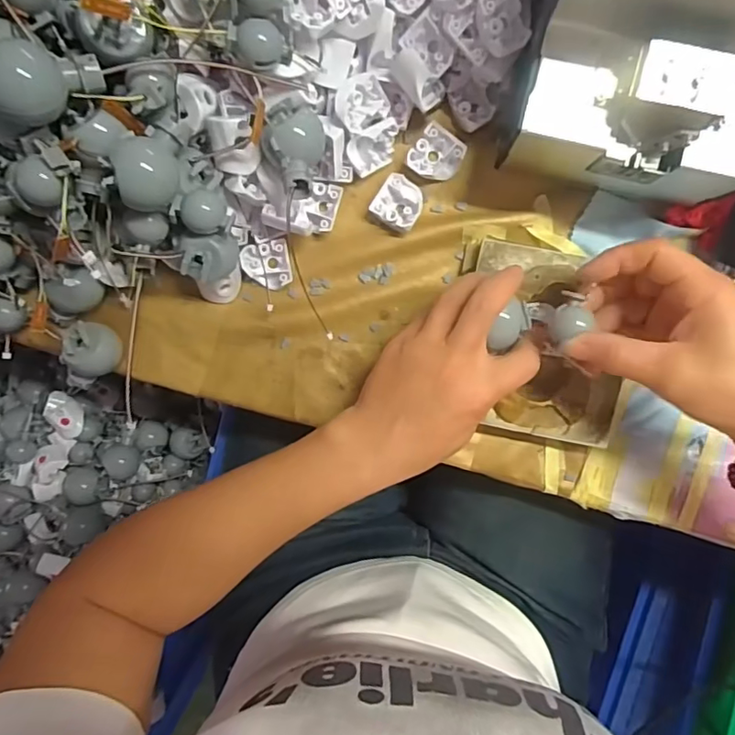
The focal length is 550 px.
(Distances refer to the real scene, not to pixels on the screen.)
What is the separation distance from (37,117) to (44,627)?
0.269m

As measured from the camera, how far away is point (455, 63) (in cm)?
33.6

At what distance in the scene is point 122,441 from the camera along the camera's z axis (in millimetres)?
557

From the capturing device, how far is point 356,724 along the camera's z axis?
23.4 cm

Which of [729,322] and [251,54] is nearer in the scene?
[729,322]

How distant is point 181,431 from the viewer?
57.2 cm

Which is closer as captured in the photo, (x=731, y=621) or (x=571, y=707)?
(x=571, y=707)

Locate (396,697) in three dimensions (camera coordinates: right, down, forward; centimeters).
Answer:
(1.3, 15.1, 25.0)

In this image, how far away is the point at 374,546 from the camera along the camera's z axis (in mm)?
462

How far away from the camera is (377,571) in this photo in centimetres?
43.2

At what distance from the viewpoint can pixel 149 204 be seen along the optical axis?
11.69 inches

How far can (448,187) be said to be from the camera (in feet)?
1.195

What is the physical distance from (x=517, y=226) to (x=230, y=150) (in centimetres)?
18.5

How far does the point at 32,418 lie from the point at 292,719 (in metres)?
0.445

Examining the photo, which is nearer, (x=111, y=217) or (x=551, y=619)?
(x=111, y=217)

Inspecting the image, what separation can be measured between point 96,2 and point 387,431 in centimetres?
25.1

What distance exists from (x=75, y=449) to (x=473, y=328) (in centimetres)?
46.8

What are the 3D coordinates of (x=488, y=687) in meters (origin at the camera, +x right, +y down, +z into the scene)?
(0.059, 0.156, 0.265)

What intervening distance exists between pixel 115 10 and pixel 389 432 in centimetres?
25.0

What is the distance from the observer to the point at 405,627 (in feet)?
1.243

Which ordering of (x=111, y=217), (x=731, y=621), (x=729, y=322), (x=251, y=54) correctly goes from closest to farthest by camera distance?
(x=729, y=322) < (x=251, y=54) < (x=111, y=217) < (x=731, y=621)

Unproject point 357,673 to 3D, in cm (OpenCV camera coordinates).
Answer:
(-0.5, 14.9, 26.5)

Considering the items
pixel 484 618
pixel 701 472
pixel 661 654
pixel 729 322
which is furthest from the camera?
pixel 661 654
